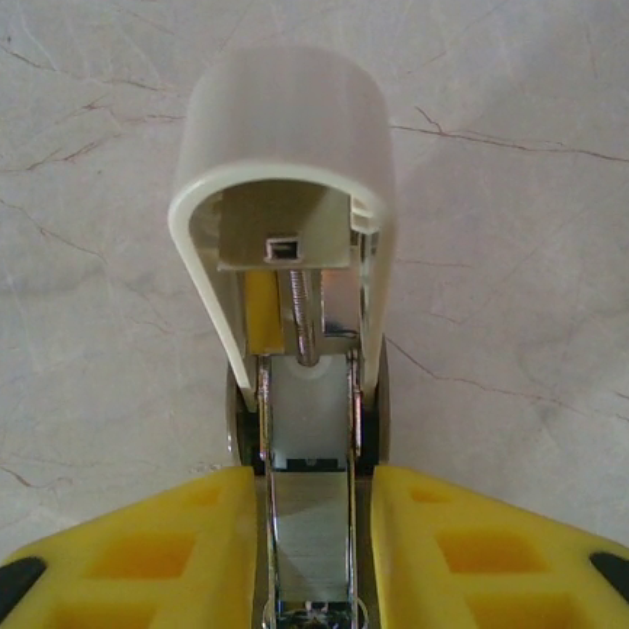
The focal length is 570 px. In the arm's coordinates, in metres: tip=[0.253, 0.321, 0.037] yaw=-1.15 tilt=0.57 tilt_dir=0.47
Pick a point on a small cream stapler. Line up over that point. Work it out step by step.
Small cream stapler: at (281, 150)
Going straight down, the gripper lands at: (312, 490)
Error right in the picture ≈ 0.000 m
Error up in the picture ≈ 0.041 m
Picture right, in the arm's axes = (cos(yaw), sin(yaw)) = (cos(-1.15), sin(-1.15)) = (0.408, -0.913)
Picture up, in the arm's axes = (-sin(yaw), cos(yaw)) = (0.913, 0.408)
Move = error right × picture right + error up × picture up = 0.000 × (0.408, -0.913) + 0.041 × (0.913, 0.408) = (0.037, 0.017) m
New position = tip + move = (0.253, 0.321) + (0.037, 0.017) = (0.290, 0.338) m
Distance to move = √(0.037² + 0.017²) = 0.041 m
Lined up already (within 0.02 m)? 0.041 ≥ 0.02, so no
